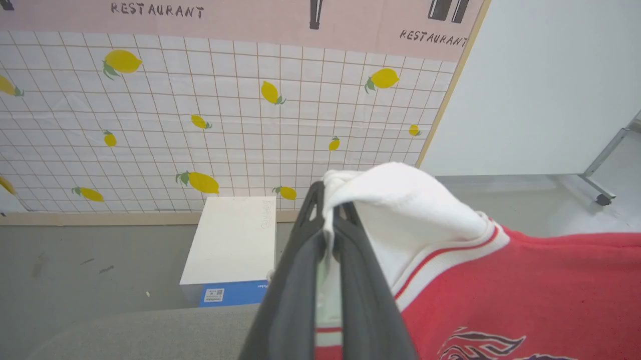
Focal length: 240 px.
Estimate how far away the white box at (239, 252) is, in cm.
63.9
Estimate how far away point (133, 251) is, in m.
0.778
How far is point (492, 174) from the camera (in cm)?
119.2
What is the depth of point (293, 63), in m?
0.565
